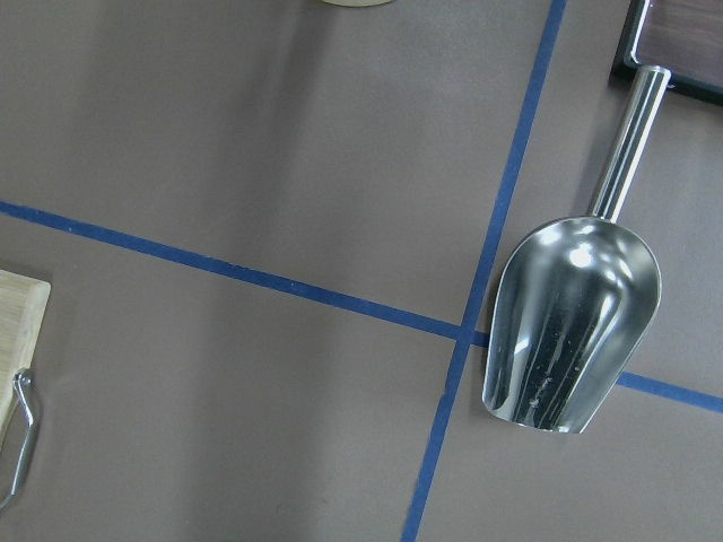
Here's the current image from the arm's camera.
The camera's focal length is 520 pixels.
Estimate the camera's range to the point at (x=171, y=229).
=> about 14.5 inches
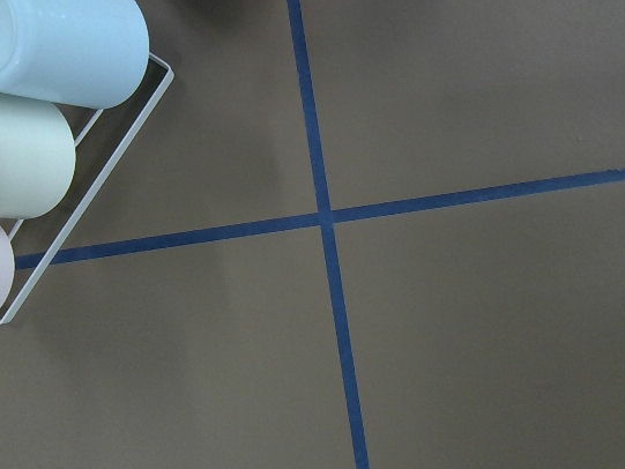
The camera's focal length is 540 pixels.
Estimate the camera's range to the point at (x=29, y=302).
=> about 15.7 inches
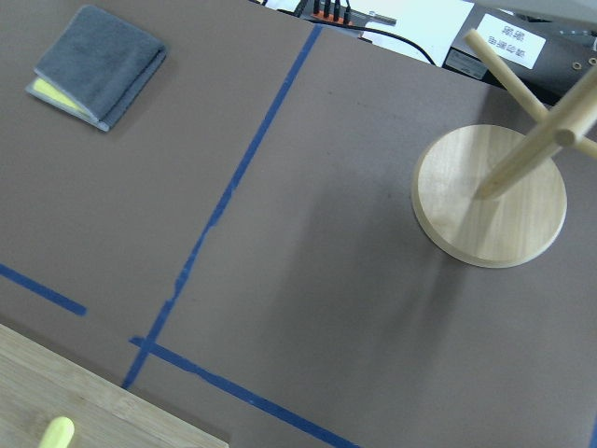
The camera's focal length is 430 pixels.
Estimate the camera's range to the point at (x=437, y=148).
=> about 17.5 inches
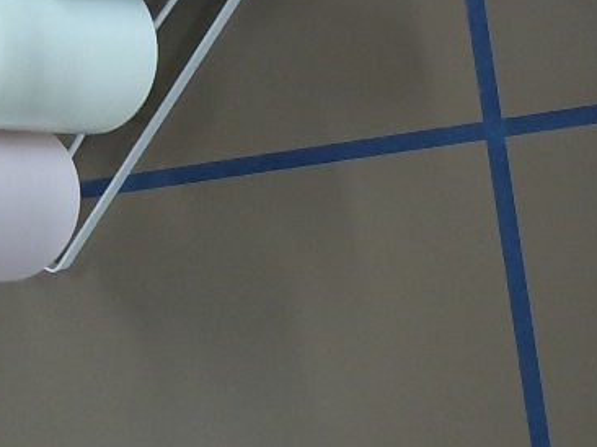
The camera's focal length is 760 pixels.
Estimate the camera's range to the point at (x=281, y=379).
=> about 16.6 inches
